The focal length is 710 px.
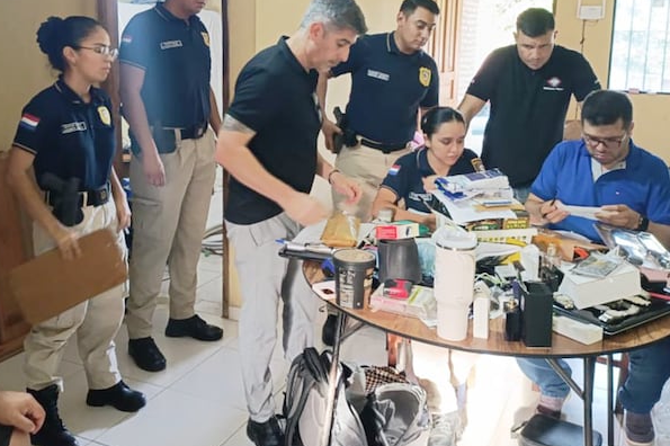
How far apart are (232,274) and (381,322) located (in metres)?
1.88

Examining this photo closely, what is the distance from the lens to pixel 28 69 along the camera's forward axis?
3176 millimetres

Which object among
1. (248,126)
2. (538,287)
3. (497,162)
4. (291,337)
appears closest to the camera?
(538,287)

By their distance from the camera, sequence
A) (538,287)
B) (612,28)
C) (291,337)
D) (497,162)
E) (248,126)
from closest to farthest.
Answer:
(538,287) < (248,126) < (291,337) < (497,162) < (612,28)

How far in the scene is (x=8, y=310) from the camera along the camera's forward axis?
122 inches

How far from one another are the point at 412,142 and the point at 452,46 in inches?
113

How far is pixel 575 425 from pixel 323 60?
1.52 m

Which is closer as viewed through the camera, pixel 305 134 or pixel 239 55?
pixel 305 134

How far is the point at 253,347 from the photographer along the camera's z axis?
2315mm

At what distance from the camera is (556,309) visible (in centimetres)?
167

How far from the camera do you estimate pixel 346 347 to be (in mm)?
3248

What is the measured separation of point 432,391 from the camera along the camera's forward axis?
8.99ft

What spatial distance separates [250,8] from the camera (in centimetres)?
315

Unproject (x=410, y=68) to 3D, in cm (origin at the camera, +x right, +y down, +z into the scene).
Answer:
(34, -70, 317)

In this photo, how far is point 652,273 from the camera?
1844 millimetres

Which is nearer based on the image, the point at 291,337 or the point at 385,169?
the point at 291,337

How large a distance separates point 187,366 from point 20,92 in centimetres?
142

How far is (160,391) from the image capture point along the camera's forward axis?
9.28 feet

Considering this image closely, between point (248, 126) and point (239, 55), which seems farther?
point (239, 55)

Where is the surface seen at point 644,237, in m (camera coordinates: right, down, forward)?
(0.93, 0.04, 2.10)

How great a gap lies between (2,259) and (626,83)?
4.95 metres

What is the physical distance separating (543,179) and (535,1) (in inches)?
307

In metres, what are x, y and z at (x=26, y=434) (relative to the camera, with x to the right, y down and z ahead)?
(-0.71, 0.48, 1.64)
